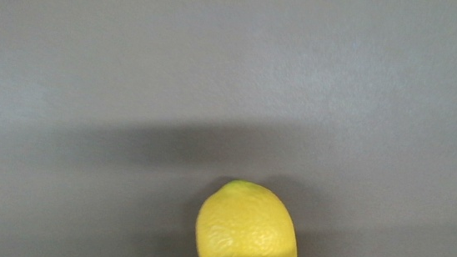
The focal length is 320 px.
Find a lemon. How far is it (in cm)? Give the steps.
Location: (245, 231)
Opposite edges: (197, 244), (295, 244)
Size in the image = 295 − 197 = 98 px
Actual size ≈ 6.5 cm
Depth = focal length × actual size ÷ size in the image = 320 × 6.5 ÷ 98 = 21.2 cm
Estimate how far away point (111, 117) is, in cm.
23.2
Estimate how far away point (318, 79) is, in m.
0.226
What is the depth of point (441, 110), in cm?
22.8
